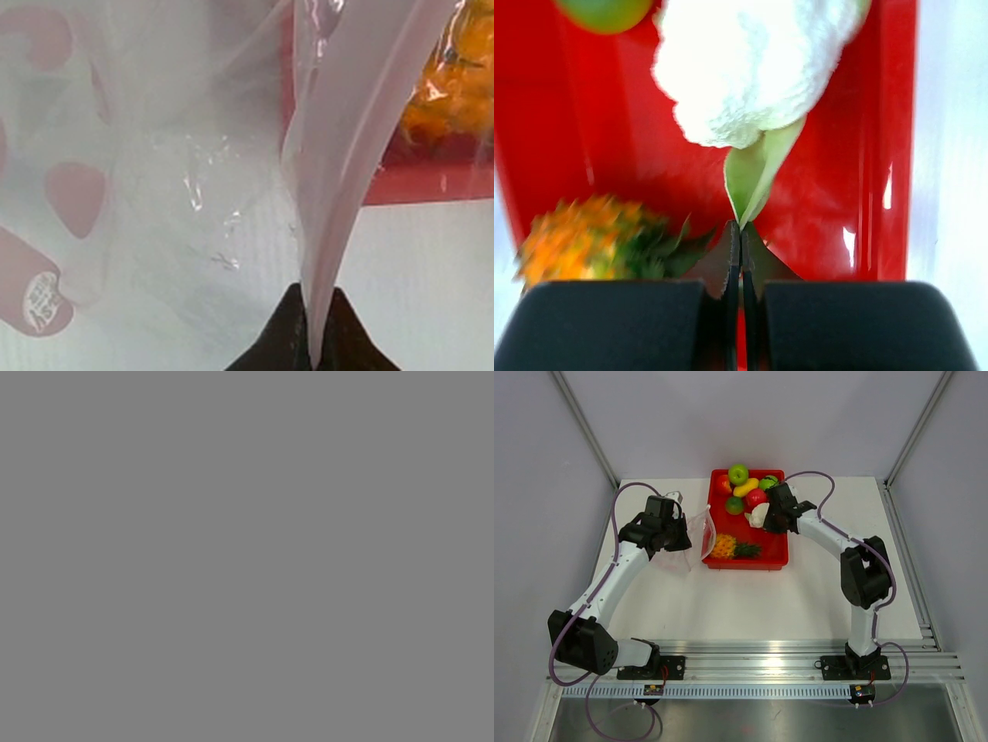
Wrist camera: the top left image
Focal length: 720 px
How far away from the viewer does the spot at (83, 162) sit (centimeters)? 30.6
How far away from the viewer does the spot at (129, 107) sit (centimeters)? 30.3
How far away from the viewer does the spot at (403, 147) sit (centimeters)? 25.8
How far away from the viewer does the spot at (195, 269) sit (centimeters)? 32.2
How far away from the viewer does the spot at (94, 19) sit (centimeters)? 29.5
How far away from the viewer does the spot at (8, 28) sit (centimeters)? 29.2
